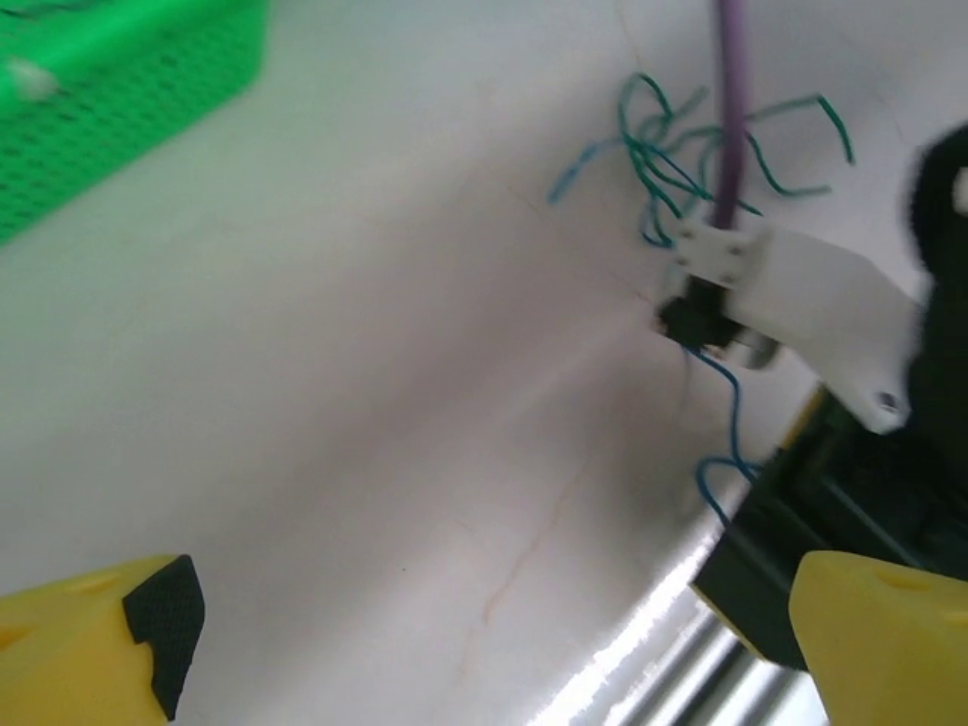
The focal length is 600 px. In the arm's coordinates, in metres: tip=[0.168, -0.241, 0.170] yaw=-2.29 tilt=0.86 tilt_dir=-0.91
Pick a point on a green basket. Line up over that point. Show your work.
Green basket: pixel (68, 114)
Spot straight below the gripper: (410, 597)
Error right in the picture ≈ -0.133 m
Error up in the picture ≈ 0.160 m
Picture right, in the arm's axes = (cos(yaw), sin(yaw)) = (cos(-2.29), sin(-2.29)) = (-0.659, -0.752)
Picture up, in the arm's axes = (-sin(yaw), cos(yaw)) = (0.752, -0.659)
Move = error right · picture right + error up · picture up = -0.133 · (-0.659, -0.752) + 0.160 · (0.752, -0.659) = (0.208, -0.005) m
New position = tip + move = (0.168, -0.241) + (0.208, -0.005) = (0.376, -0.246) m
Length of the move = √(0.208² + (-0.005)²) = 0.208 m
Lined up to begin with (within 0.02 m)? 0.208 ≥ 0.02, so no
